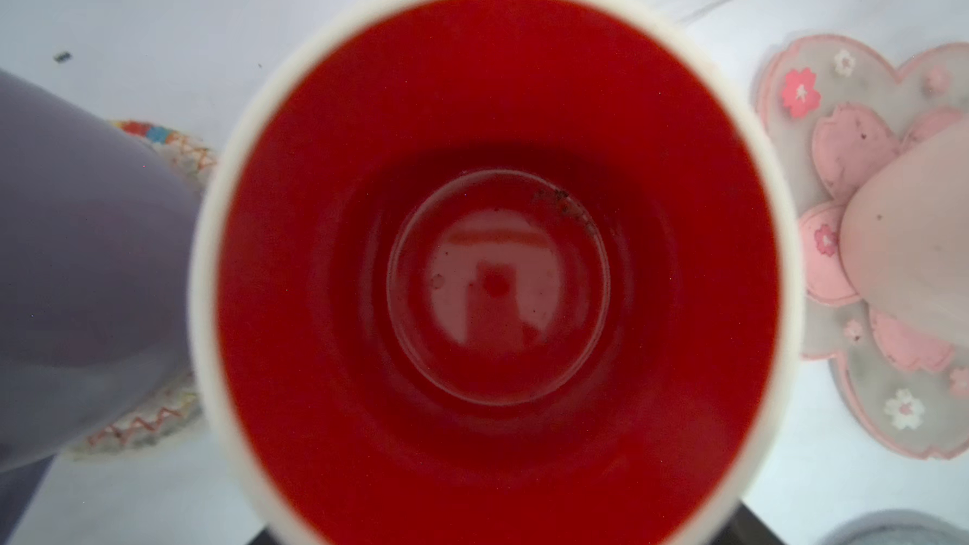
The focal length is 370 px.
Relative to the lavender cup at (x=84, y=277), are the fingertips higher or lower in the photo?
The fingertips are lower in the photo.
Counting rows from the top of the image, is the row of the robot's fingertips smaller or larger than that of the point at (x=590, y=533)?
The row number is smaller for the robot's fingertips.
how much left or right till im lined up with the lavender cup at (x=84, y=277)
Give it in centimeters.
Approximately 8.2 cm to the left.
